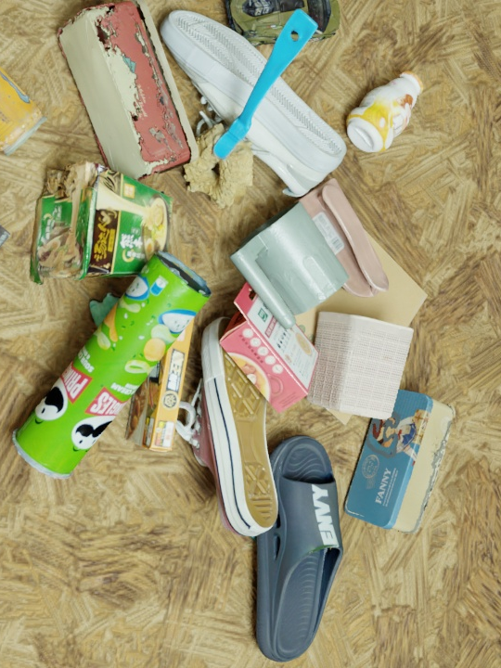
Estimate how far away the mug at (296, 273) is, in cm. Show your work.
Edge pixels: (262, 226), (321, 303)
Real size across the line of sight ≈ 10.7 cm
Size in the image = √((321 - 262)² + (303 - 226)²) = 97 px
Focal length ≈ 850 px
Distance from the camera = focal length · real size / size in the image = 850 · 10.7 / 97 = 93.8 cm
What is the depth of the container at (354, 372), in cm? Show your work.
Edge pixels: (367, 317), (350, 414)
Real size across the line of sight ≈ 11.6 cm
Size in the image = √((367 - 350)² + (414 - 317)²) = 98 px
Distance from the camera = focal length · real size / size in the image = 850 · 11.6 / 98 = 100.6 cm
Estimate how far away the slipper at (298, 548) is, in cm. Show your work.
Edge pixels: (302, 435), (296, 658)
Real size across the line of sight ≈ 25.7 cm
Size in the image = √((302 - 296)² + (658 - 435)²) = 223 px
Distance from the camera = focal length · real size / size in the image = 850 · 25.7 / 223 = 98.0 cm
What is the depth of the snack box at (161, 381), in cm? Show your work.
Edge pixels: (193, 318), (168, 450)
Real size across the line of sight ≈ 14.1 cm
Size in the image = √((193 - 168)² + (450 - 318)²) = 134 px
Distance from the camera = focal length · real size / size in the image = 850 · 14.1 / 134 = 89.4 cm
